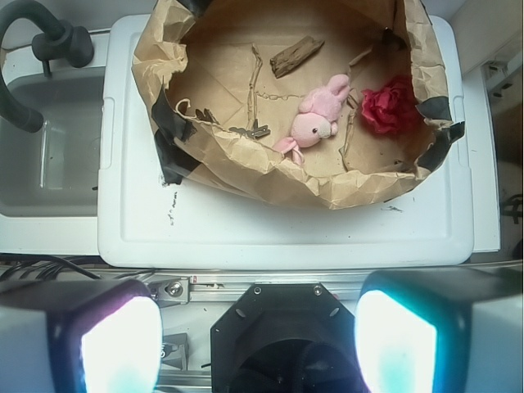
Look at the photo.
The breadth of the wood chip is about two centimetres.
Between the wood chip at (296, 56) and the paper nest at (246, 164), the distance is eighteen centimetres.
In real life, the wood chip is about seven centimetres long.
